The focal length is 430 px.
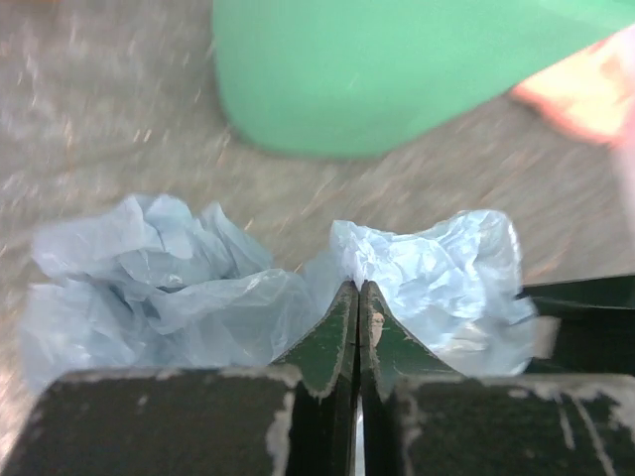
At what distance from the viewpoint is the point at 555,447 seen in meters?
0.028

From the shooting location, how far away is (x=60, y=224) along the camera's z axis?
1.008 feet

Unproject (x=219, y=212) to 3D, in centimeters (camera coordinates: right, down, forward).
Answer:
(-7.6, -2.0, 35.0)

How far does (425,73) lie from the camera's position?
0.803ft

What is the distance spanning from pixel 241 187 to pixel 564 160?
480 mm

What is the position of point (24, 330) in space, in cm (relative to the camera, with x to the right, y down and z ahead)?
(-17.9, 5.7, 28.3)

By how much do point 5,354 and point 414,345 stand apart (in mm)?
298

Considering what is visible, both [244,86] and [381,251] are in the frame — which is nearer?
[381,251]

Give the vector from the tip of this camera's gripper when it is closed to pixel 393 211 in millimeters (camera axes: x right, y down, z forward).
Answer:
(64, -46, 290)

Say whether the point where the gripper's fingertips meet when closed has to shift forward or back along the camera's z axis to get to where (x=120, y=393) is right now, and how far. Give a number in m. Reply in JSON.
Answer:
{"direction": "back", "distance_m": 0.114}

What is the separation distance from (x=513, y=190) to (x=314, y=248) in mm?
295

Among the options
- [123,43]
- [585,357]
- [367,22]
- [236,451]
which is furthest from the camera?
[123,43]

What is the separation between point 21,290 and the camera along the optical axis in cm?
29.9

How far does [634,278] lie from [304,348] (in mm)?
208

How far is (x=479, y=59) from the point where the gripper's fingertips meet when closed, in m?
0.160

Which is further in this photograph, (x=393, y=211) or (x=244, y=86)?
(x=393, y=211)

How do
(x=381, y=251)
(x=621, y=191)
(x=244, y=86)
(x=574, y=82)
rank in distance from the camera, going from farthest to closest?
1. (x=621, y=191)
2. (x=574, y=82)
3. (x=244, y=86)
4. (x=381, y=251)

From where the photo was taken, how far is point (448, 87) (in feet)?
0.866

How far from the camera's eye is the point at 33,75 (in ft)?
1.062

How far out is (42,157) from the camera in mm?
317

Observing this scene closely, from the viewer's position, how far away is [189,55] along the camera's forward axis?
375mm

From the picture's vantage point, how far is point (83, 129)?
1.087ft

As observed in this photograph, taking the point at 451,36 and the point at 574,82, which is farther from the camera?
the point at 574,82

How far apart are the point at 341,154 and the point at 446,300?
235 millimetres

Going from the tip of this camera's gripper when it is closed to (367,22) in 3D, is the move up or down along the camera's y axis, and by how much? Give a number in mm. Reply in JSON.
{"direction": "up", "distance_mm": 122}

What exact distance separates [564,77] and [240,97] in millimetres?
470

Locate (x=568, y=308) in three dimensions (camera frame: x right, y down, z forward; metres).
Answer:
(0.146, 0.041, 0.234)
